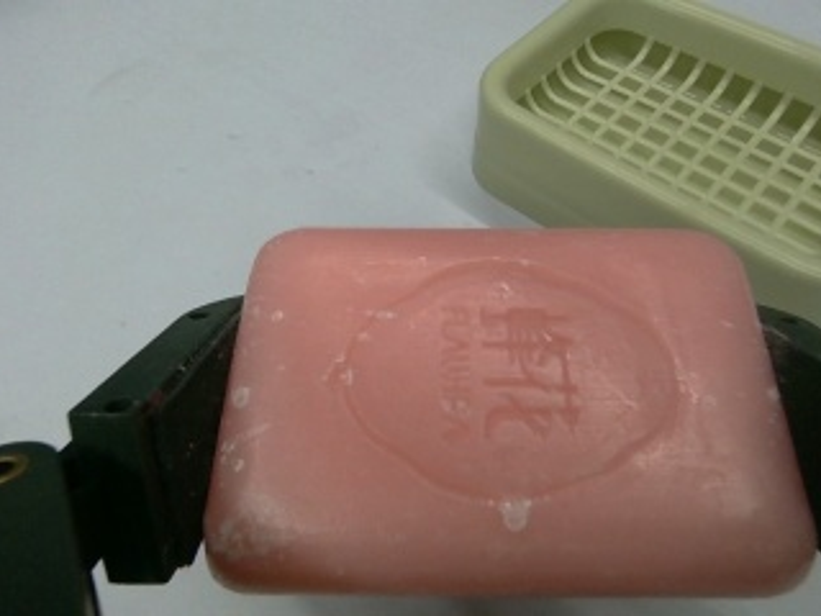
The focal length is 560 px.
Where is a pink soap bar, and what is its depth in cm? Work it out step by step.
Location: (504, 432)
Opposite edges: (224, 413), (781, 413)
Size in the image = 781 − 224 = 557 px
Physical size ≈ 7.2 cm
Distance = focal length × physical size / size in the image = 560 × 7.2 / 557 = 7.2 cm
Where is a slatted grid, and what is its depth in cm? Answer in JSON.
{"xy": [765, 160], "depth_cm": 16.8}
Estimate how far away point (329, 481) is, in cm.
6.7
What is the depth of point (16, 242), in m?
0.187
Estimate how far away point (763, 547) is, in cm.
6.4
